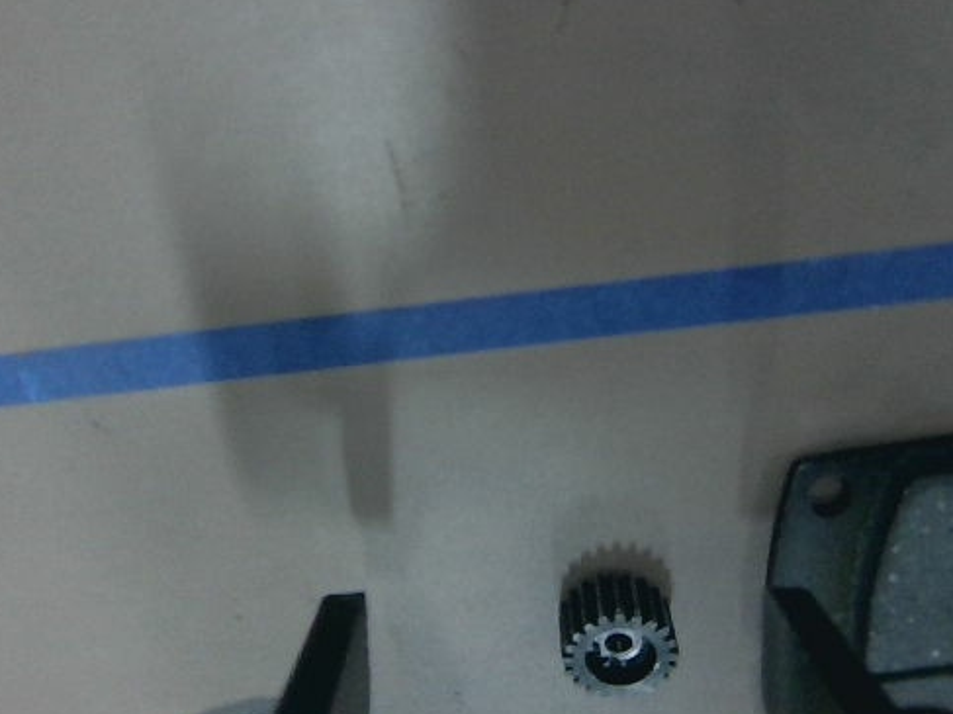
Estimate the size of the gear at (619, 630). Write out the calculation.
Real size: about 2.2 cm
Edges: (616, 571), (622, 688)
Size in the image = sqrt((622 - 616)^2 + (688 - 571)^2) = 117 px
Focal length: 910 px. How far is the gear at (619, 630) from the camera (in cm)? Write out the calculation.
Distance = focal length * real size / size in the image = 910 * 2.2 / 117 = 17.1 cm
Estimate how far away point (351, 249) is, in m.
0.15
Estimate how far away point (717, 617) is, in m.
0.18
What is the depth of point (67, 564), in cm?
17.3
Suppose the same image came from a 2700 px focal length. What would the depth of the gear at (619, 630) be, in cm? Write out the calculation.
Distance = focal length * real size / size in the image = 2700 * 2.2 / 117 = 50.8 cm
